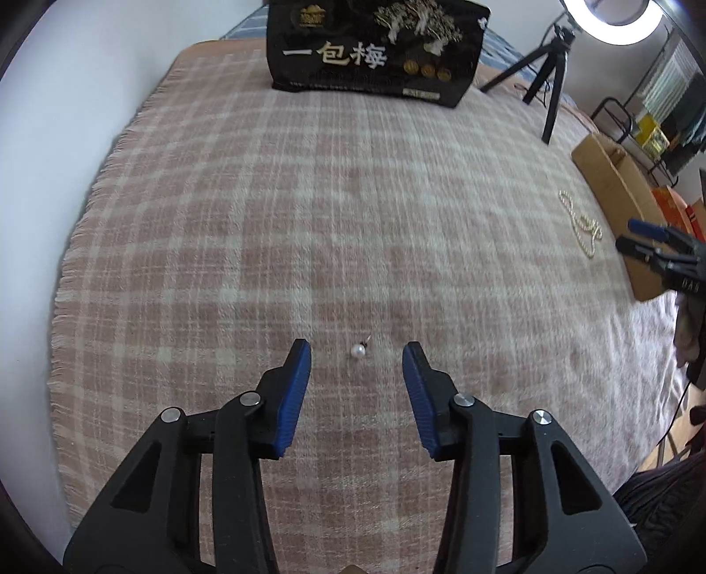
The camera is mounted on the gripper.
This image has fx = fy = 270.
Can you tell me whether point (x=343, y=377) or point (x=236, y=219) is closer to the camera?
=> For point (x=343, y=377) versus point (x=236, y=219), closer to the camera is point (x=343, y=377).
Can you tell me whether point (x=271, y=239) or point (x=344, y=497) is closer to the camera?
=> For point (x=271, y=239) versus point (x=344, y=497), closer to the camera is point (x=344, y=497).
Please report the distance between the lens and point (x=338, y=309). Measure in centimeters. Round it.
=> The estimated depth of point (x=338, y=309) from the camera is 16cm.
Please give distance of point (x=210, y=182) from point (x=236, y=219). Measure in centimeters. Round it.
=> From point (x=210, y=182) to point (x=236, y=219) it is 5cm.
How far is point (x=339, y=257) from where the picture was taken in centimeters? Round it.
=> The depth of point (x=339, y=257) is 18cm.
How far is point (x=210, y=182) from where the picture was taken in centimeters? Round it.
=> The distance from the camera to point (x=210, y=182) is 19cm.
